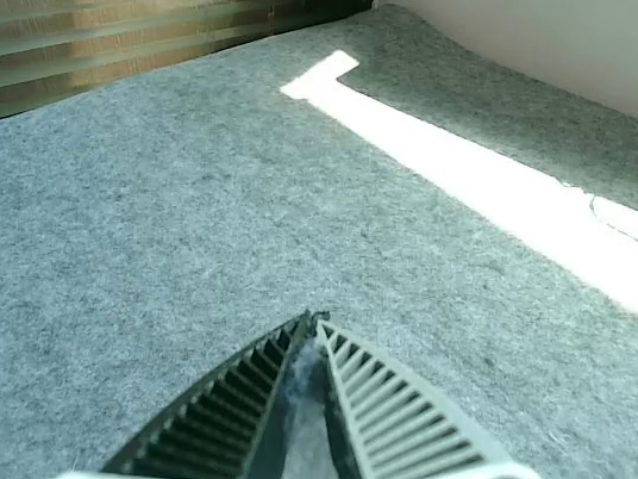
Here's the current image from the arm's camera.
greater camera distance (the surface at (412,201), the surface at (195,103)) = surface at (195,103)
the surface at (515,144) distance from viewpoint (millimetres) = 386
closer to camera (the surface at (538,311) vs the surface at (420,192)) = surface at (538,311)
point-to-point distance the surface at (538,311)–the surface at (214,122) (millimetres) = 251
